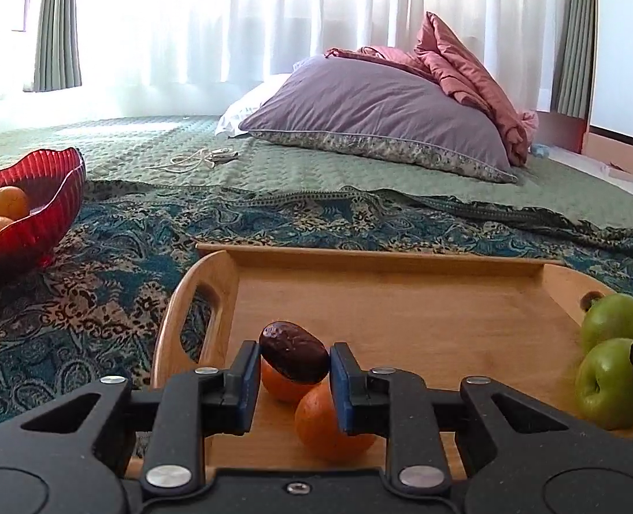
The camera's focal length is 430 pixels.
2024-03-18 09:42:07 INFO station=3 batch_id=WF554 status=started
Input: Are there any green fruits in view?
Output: Yes, there are green fruits at the right side.
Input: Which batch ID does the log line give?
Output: The batch ID in the log line is WF554.
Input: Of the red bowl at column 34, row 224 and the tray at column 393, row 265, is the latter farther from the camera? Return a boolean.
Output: True
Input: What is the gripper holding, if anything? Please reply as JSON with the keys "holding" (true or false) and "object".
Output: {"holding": true, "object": "shiny dark brown oval item, like a date"}
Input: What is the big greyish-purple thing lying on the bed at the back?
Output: A pillow
